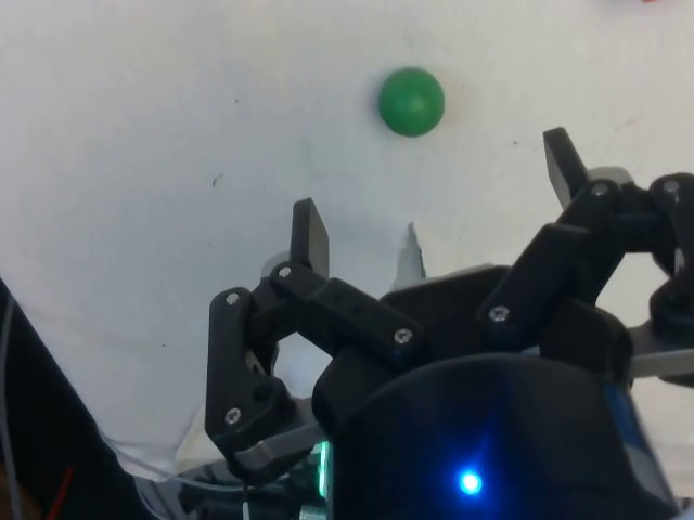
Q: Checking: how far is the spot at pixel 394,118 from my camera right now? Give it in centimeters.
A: 42.7
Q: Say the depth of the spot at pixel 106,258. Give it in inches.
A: 22.7
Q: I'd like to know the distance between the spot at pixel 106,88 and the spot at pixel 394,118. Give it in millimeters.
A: 205
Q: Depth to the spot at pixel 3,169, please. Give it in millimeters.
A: 519
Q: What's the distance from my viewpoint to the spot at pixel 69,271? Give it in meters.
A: 0.589
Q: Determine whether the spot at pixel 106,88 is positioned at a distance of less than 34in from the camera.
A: yes
